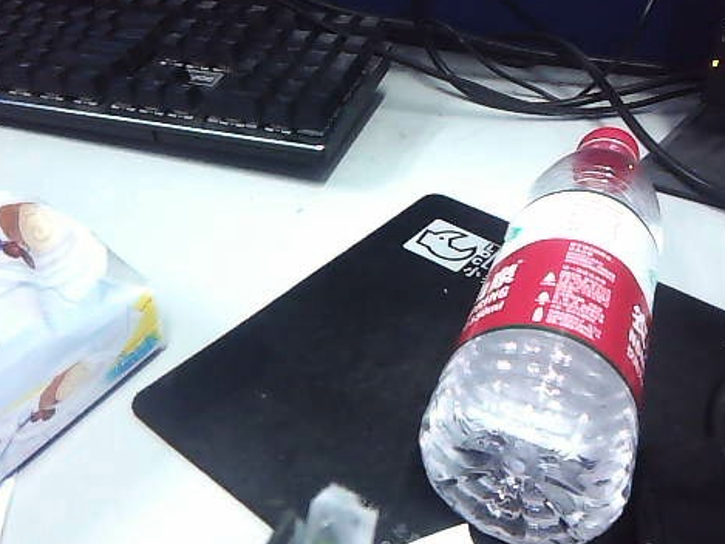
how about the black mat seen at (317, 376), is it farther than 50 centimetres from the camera No
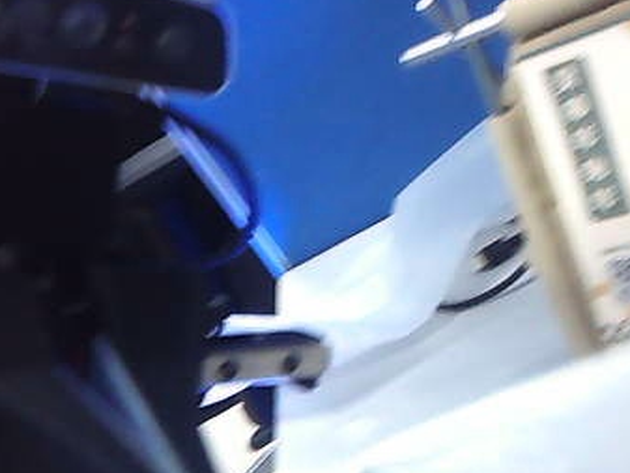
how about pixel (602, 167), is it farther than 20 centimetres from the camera Yes
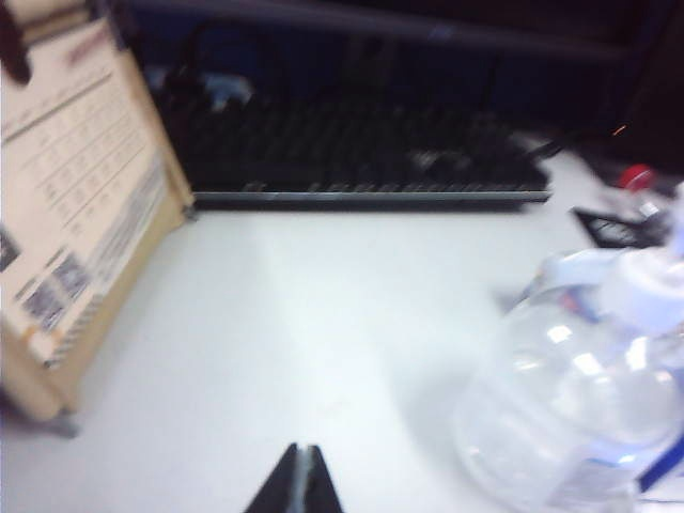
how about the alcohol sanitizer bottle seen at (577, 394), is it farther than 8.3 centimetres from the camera Yes
